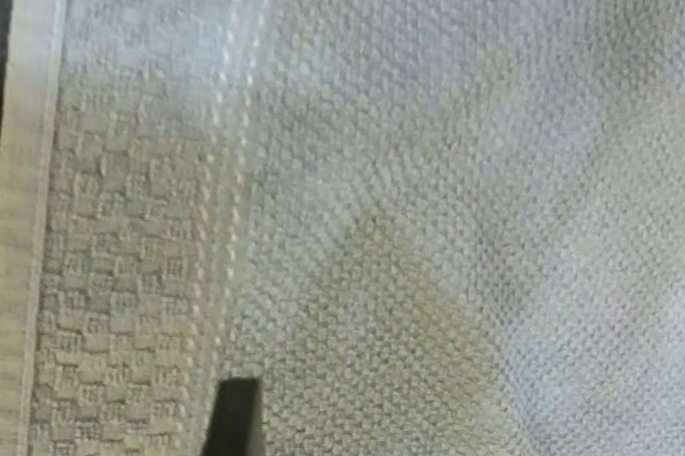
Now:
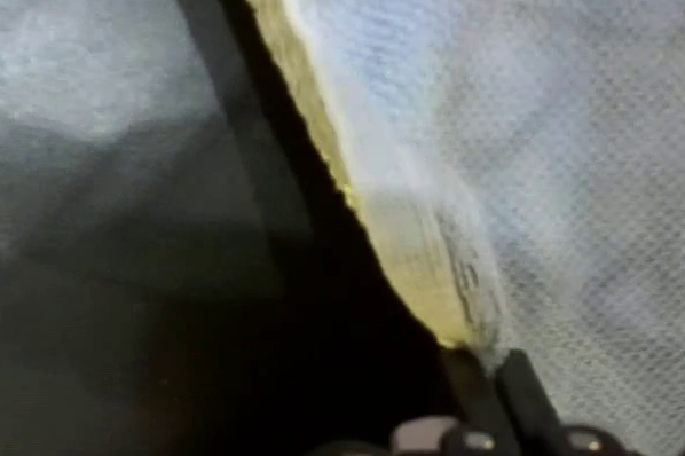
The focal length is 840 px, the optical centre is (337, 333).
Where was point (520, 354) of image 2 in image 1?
on the gripper
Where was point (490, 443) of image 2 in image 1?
on the gripper
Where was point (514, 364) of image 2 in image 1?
on the gripper
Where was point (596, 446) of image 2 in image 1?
on the gripper
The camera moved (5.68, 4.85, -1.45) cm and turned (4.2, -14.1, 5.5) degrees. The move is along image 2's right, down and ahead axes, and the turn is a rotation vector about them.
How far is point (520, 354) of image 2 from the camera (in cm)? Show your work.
Same point in image 1: it moves with the camera, so can't triangulate
Estimated depth ≈ 16.5 cm
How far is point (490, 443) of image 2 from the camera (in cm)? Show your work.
Same point in image 1: it moves with the camera, so can't triangulate
Estimated depth ≈ 12.9 cm
